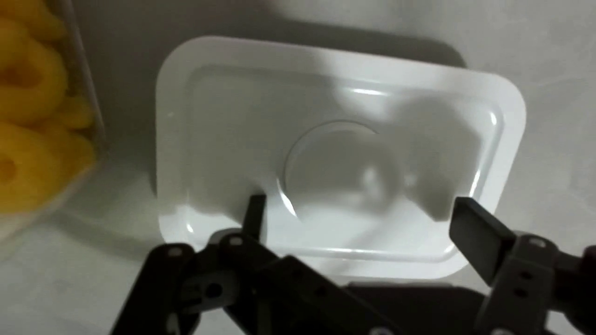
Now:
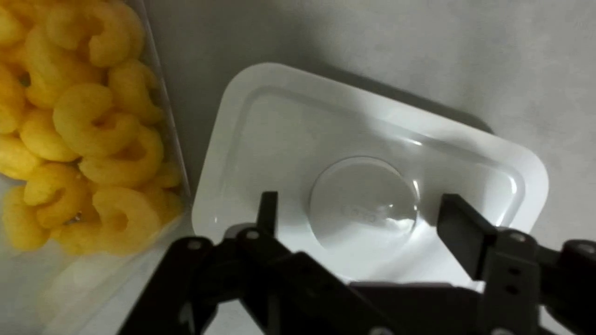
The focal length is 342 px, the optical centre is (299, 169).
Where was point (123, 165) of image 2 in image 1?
[6, 93]
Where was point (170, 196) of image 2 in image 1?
[79, 139]
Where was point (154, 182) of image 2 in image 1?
[56, 119]
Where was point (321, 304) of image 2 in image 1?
on the gripper
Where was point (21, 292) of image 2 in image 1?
out of view
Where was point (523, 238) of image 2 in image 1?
on the gripper
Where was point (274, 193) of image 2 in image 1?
on the gripper
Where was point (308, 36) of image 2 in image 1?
out of view
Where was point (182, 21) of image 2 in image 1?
out of view
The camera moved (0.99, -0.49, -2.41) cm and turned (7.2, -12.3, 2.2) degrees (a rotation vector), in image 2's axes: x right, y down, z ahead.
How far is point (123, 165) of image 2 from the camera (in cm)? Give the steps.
In image 1: (6, 93)
Lens distortion: small
Without the rotation = (6, 93) rotated by (-7.2, 12.3, -2.2) degrees = (117, 153)
Disparity in y = 153 - 165 = -12 px
Pixels from centre = 153 - 169 = -16 px
Depth = (focal length * move down - pixels from centre * move ahead) / disparity = (342 * (-0.49) - (-16) * (-2.41)) / (-12) = (-167.58 - 38.56) / (-12) = -206.14 / (-12) = 17.2 cm
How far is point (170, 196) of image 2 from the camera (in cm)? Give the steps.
In image 1: (79, 139)
Lens distortion: small
Without the rotation = (79, 139) rotated by (-7.2, 12.3, -2.2) degrees = (172, 189)
Disparity in y = 189 - 196 = -7 px, too small to triangulate
Depth by eye: about 18.7 cm
